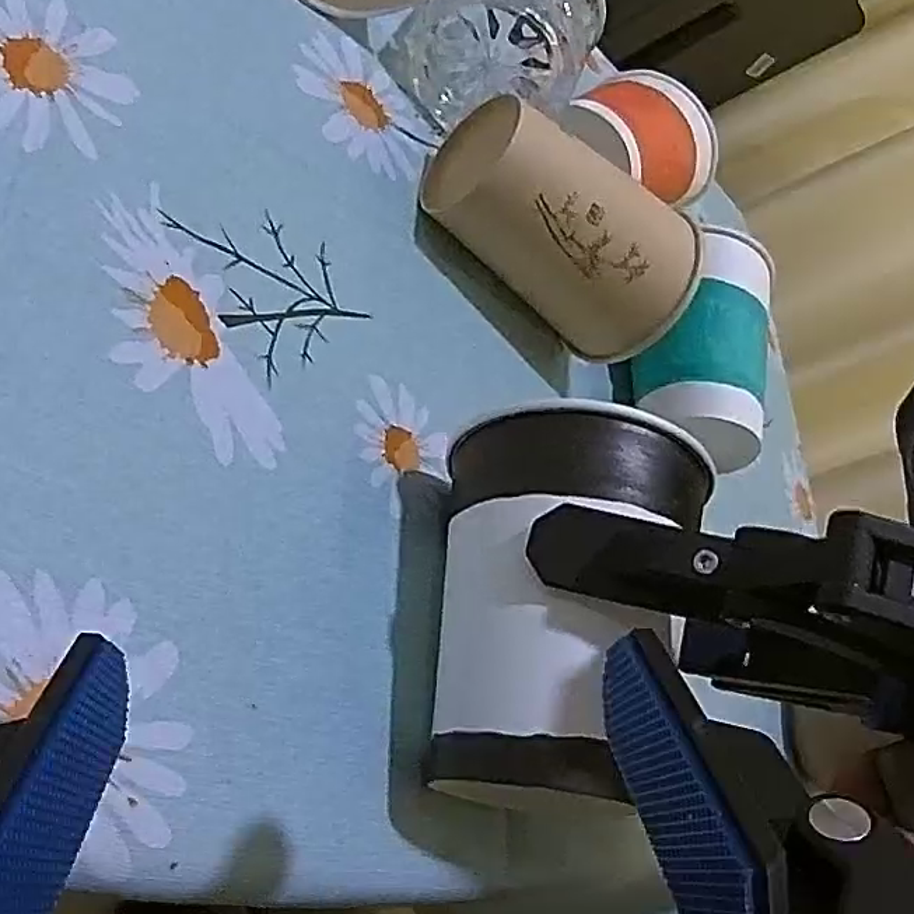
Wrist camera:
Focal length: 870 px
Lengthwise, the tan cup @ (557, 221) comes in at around 10.3 cm.
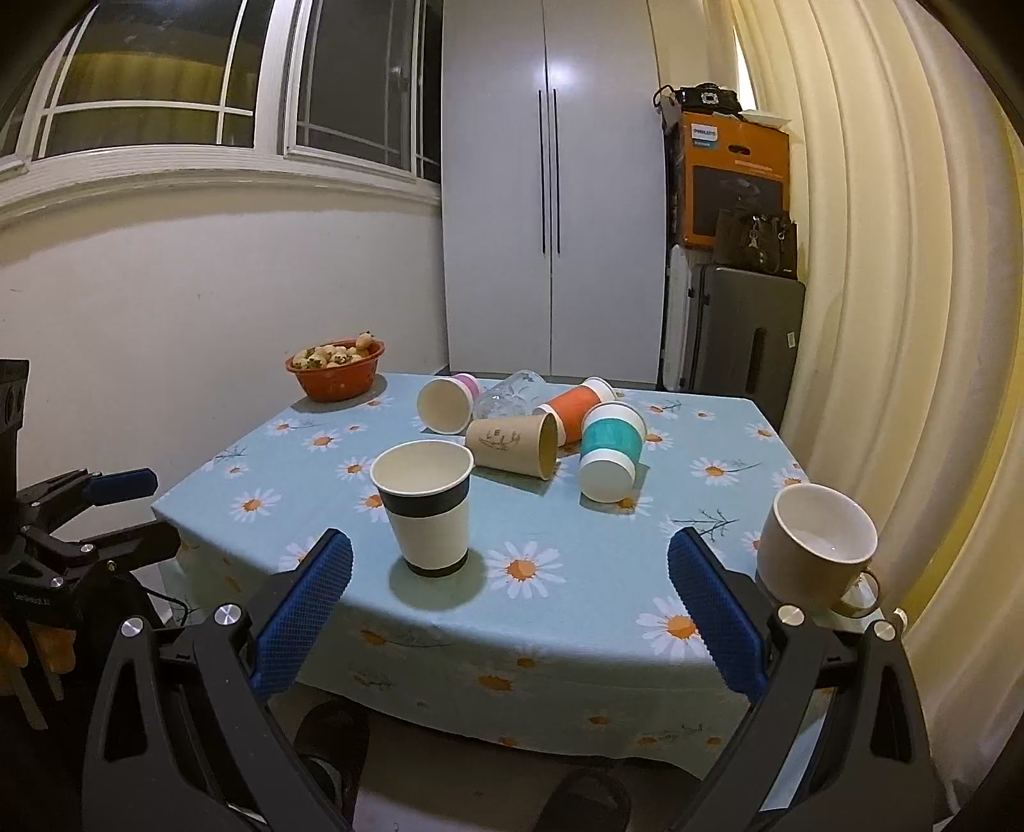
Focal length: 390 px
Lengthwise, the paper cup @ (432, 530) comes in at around 10.5 cm.
